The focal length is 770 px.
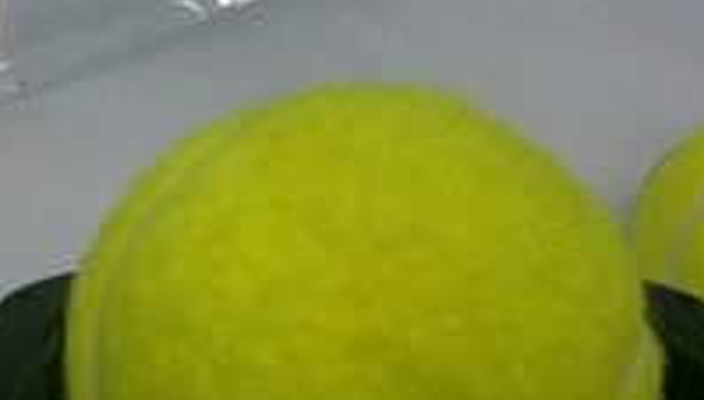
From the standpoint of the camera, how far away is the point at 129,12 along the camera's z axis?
26.3cm

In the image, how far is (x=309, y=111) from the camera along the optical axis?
0.078 m

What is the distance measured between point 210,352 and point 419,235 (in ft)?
0.070

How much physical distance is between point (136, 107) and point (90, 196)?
0.116 ft

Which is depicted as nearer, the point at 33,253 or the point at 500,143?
the point at 500,143

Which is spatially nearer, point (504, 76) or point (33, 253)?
point (33, 253)

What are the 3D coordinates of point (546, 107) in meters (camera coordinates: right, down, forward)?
(0.063, -0.029, 0.262)

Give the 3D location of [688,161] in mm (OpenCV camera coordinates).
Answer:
(81, -9, 197)

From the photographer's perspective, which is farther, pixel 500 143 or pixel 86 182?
pixel 86 182

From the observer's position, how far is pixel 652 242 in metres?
0.199

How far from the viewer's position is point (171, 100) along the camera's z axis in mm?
244

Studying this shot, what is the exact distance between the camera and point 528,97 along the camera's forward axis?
264 millimetres

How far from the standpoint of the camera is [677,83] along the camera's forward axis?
0.276 m

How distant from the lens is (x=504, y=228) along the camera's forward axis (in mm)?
72

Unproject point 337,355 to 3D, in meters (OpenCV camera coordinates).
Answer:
(-0.001, 0.013, 0.065)

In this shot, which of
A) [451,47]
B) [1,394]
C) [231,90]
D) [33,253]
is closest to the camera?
[1,394]

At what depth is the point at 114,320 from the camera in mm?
72

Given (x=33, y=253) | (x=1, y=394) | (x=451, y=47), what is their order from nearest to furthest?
(x=1, y=394)
(x=33, y=253)
(x=451, y=47)

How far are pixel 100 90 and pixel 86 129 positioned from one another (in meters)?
0.016

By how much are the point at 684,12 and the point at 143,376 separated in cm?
27.9

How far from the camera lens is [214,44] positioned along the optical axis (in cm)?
26.0

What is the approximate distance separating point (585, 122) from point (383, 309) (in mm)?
210
